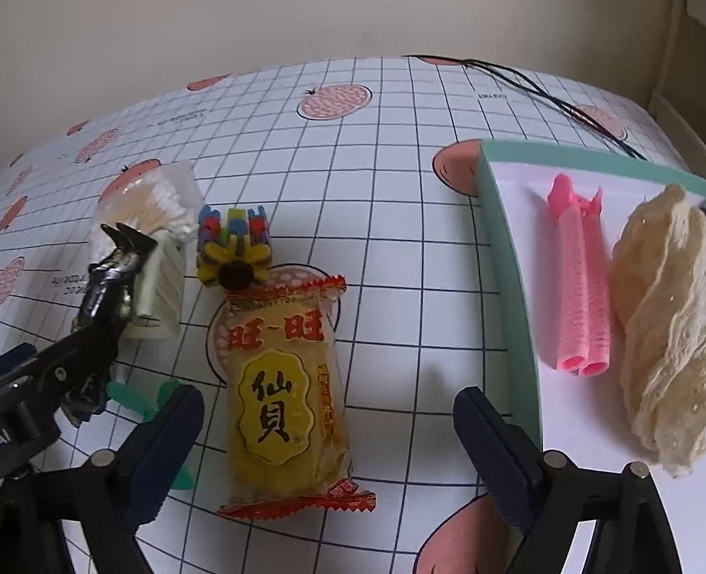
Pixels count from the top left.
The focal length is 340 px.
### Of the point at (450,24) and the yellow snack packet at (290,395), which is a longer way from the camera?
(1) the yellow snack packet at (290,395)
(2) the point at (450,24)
2

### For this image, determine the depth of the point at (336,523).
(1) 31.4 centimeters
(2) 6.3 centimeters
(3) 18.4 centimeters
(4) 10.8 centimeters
4

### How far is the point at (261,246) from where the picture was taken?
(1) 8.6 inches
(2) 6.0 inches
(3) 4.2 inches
2

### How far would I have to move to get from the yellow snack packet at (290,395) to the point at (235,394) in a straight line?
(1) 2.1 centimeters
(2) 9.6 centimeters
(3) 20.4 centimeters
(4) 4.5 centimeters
1

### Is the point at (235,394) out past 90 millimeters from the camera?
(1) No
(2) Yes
2

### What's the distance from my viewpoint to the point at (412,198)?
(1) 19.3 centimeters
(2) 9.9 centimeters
1

